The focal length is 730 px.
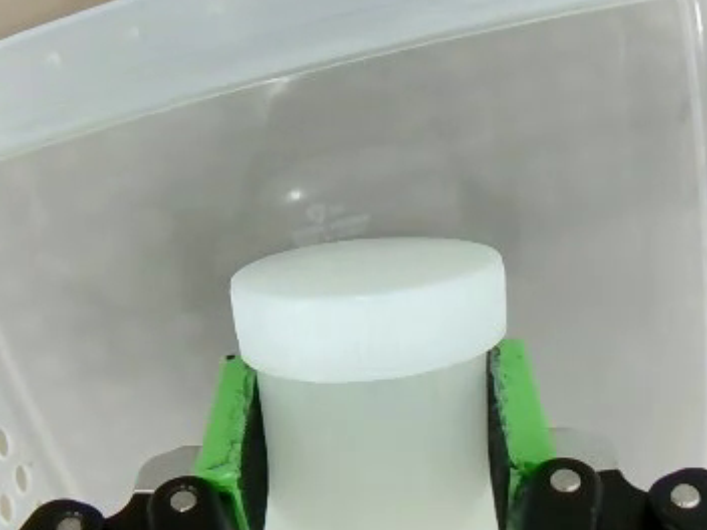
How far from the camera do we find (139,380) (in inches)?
7.07

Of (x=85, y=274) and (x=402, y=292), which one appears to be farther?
(x=85, y=274)

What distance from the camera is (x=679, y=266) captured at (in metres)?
0.17

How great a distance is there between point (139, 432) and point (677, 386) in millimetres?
148

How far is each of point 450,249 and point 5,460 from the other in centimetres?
12.6

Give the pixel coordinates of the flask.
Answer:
[364, 312]

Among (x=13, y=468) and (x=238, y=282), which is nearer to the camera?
(x=238, y=282)

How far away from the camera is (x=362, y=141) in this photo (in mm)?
159

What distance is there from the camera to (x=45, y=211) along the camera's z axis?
0.16 metres

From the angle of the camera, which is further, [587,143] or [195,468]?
[587,143]

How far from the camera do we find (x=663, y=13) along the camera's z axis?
0.15 m

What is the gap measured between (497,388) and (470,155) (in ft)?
0.18

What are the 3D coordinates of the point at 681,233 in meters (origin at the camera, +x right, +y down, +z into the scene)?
(0.082, -0.007, 0.171)

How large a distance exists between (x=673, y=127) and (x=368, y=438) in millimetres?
102

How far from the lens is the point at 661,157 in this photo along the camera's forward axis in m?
0.16

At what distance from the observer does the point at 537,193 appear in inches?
6.51

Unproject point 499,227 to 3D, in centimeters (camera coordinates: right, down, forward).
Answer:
(3.4, -0.9, 16.9)

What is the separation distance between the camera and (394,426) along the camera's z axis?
12.8 cm
